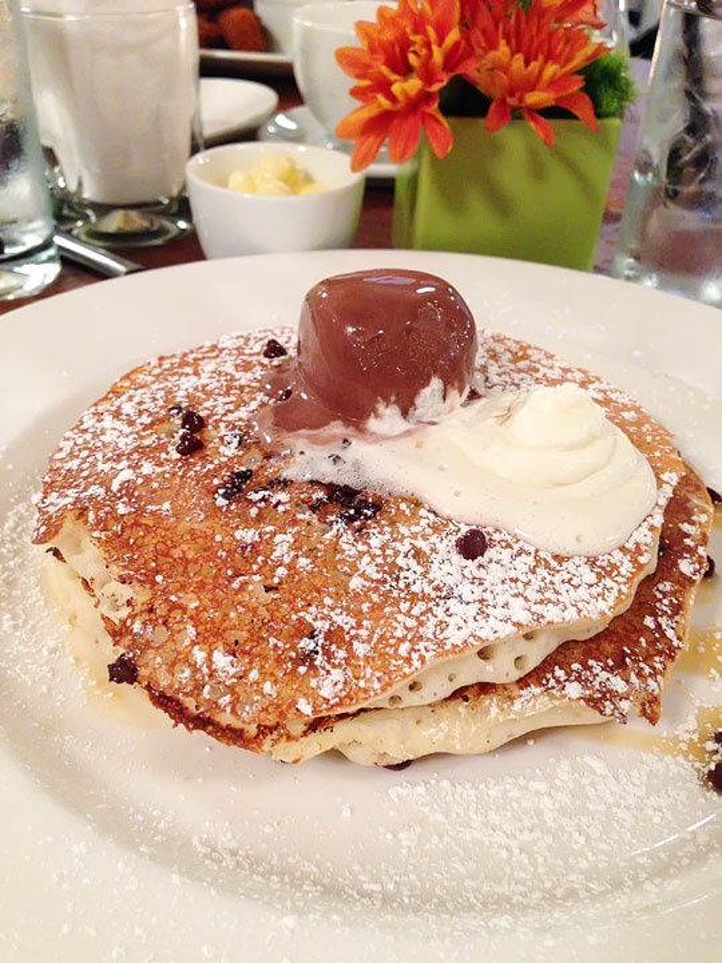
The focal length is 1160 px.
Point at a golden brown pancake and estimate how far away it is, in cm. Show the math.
Position in the image: (308, 553)
Opposite edges: (40, 526), (682, 590)
Size in the image = √((682 − 40)² + (590 − 526)²) = 645 px
Real size ≈ 18.2 cm
Depth = focal length × real size ÷ size in the image = 1160 × 18.2 ÷ 645 = 32.7 cm
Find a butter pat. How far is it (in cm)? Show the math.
Position in the image: (274, 178)
Opposite edges: (229, 177), (321, 185)
Size in the image = √((321 − 229)² + (185 − 177)²) = 92 px
Real size ≈ 3.9 cm
Depth = focal length × real size ÷ size in the image = 1160 × 3.9 ÷ 92 = 49.2 cm
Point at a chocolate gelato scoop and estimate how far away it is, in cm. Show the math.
Position in the image: (373, 349)
Opposite edges: (274, 395), (467, 306)
Size in the image = √((467 − 274)² + (395 − 306)²) = 213 px
Real size ≈ 6.4 cm
Depth = focal length × real size ÷ size in the image = 1160 × 6.4 ÷ 213 = 34.9 cm
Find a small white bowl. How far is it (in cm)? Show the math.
Position in the image: (272, 211)
Opposite edges: (190, 201), (360, 203)
Size in the image = √((360 − 190)² + (203 − 201)²) = 170 px
Real size ≈ 7.0 cm
Depth = focal length × real size ÷ size in the image = 1160 × 7.0 ÷ 170 = 47.8 cm
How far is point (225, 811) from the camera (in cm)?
30.9
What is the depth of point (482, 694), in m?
0.321
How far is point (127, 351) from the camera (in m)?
0.423
